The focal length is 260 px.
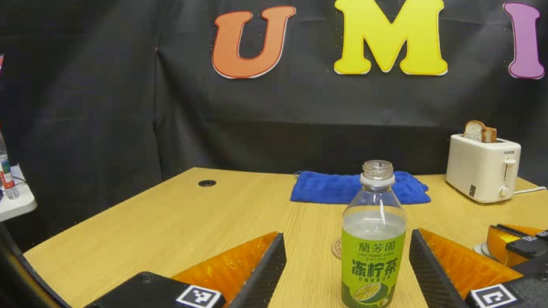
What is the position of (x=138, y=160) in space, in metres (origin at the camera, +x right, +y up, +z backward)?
(-0.495, -0.039, -0.808)

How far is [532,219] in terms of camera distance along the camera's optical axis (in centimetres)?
27.4

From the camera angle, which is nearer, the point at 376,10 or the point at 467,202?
the point at 467,202

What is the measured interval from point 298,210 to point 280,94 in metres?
0.396

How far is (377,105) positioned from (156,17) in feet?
2.905

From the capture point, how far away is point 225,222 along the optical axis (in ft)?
1.520

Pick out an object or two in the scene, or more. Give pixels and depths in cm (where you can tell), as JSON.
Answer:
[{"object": "tabletop", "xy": [174, 231], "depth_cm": 42.4}, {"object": "water bottle", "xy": [373, 238]}]

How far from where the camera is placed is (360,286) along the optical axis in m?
0.195

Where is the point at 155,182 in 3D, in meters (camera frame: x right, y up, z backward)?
(-0.453, -0.125, -0.868)

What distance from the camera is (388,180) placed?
0.607 feet

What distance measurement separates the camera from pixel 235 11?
746 mm

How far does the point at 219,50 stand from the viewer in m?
0.771

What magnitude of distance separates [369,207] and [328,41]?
63.8 cm

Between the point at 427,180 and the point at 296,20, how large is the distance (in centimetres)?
67.7

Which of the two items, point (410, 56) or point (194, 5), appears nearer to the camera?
point (410, 56)

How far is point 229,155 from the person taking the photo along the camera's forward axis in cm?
82.0

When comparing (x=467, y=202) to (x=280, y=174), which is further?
(x=280, y=174)

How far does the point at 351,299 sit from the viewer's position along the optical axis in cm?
20.8
